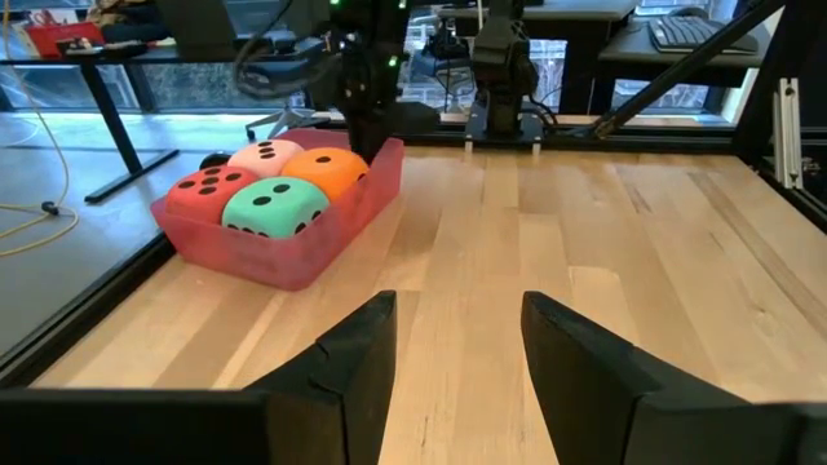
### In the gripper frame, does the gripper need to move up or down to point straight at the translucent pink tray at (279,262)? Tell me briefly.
It's down in the gripper's frame.

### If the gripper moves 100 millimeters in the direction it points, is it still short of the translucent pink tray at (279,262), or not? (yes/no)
Yes.

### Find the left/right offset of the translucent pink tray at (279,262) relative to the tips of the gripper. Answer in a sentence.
Taken left-right from the claw, the translucent pink tray at (279,262) is located 5.4 inches left.

